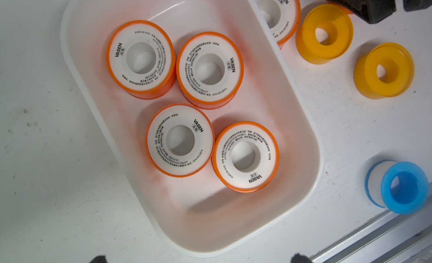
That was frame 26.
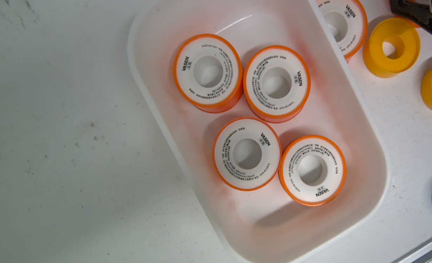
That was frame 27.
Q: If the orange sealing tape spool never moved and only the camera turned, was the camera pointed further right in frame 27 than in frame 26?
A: no
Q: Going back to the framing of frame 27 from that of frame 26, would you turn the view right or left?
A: left
